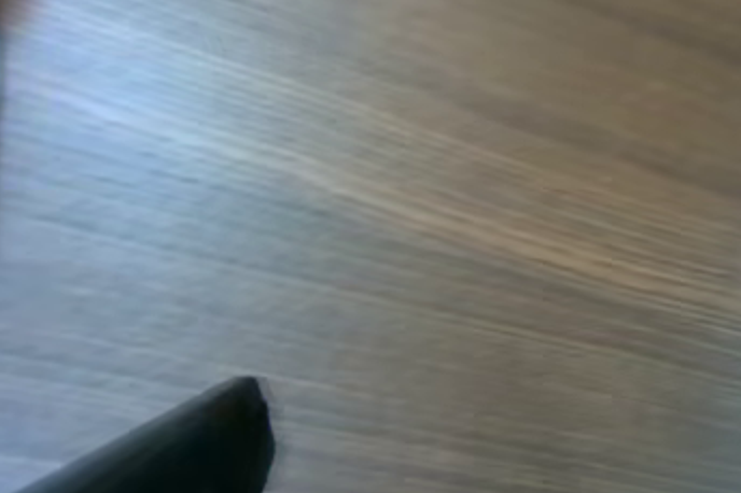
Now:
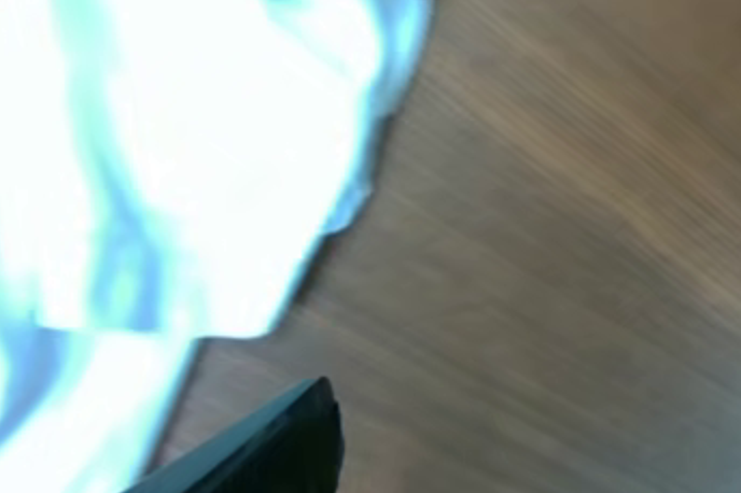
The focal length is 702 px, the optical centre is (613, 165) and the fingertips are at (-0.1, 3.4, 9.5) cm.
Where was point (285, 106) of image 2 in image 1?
out of view
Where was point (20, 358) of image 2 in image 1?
out of view
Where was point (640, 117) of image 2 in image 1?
[275, 66]
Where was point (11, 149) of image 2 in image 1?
out of view
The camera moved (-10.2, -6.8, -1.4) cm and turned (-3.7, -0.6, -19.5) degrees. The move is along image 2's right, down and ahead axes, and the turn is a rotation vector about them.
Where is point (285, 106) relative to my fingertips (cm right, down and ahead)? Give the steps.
In image 1: out of view, so can't triangulate
Depth by eye ≈ 19.0 cm
Right of the camera = (x - centre x) · depth / focal length = (285 - 613) · 19.0 / 702 = -8.9 cm
Down from the camera = (y - centre y) · depth / focal length = (106 - 165) · 19.0 / 702 = -1.6 cm
Offset = (right, down, depth) - fingertips = (-8.9, -1.6, 19.0) - (-0.1, 3.4, 9.5) = (-8.8, -5.0, 9.5) cm
Between the fingers? no
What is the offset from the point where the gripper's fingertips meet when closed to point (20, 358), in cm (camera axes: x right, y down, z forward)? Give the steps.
In image 1: out of view, so can't triangulate
Depth by eye ≈ 17.4 cm
Right of the camera ≈ -14.9 cm
Down from the camera ≈ 4.9 cm
Offset = (right, down, depth) - fingertips = (-14.9, 4.9, 17.4) - (-0.1, 3.4, 9.5) = (-14.8, 1.5, 7.9) cm
Between the fingers? no
